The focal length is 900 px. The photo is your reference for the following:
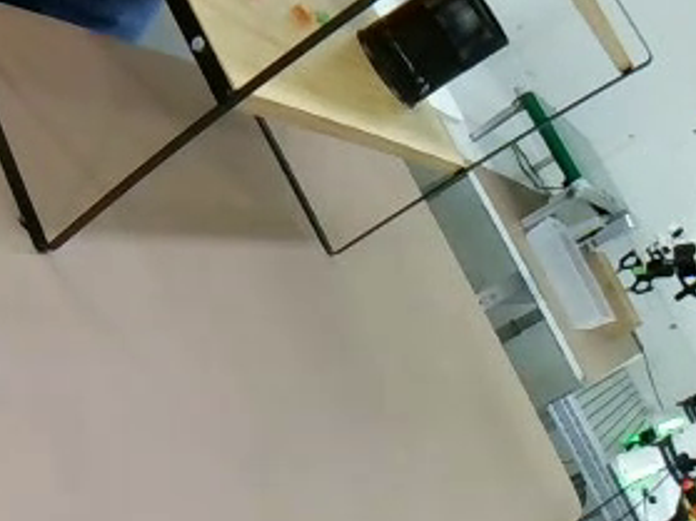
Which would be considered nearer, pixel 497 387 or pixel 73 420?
pixel 73 420

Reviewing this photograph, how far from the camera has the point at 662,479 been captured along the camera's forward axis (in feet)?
6.817

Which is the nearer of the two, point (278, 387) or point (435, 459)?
point (278, 387)

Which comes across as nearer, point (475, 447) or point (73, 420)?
point (73, 420)

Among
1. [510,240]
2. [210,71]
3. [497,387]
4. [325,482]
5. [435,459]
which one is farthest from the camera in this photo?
[510,240]

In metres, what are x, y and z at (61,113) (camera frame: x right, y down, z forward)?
(-0.207, -0.112, 0.632)

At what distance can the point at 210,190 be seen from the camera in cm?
76.1

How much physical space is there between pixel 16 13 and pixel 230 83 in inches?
11.86

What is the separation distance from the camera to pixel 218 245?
0.715 metres

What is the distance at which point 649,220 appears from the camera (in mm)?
3722

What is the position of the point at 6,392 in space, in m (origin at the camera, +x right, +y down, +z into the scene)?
(-0.175, 0.063, 0.433)

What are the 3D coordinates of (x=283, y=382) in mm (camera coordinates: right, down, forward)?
(-50, 92, 677)

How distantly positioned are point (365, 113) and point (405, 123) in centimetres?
8.5

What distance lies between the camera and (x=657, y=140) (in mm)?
3715

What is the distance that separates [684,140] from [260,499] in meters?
3.498

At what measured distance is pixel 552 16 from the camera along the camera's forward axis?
3583 millimetres

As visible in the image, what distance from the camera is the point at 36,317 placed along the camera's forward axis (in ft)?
1.590

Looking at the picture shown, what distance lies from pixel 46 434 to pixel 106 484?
0.043m

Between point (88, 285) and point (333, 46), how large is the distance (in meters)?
0.261

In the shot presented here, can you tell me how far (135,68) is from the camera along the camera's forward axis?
770 mm

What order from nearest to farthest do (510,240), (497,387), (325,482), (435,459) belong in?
(325,482) < (435,459) < (497,387) < (510,240)

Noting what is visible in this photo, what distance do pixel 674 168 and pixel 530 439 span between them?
9.411 feet

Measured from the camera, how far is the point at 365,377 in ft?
2.657
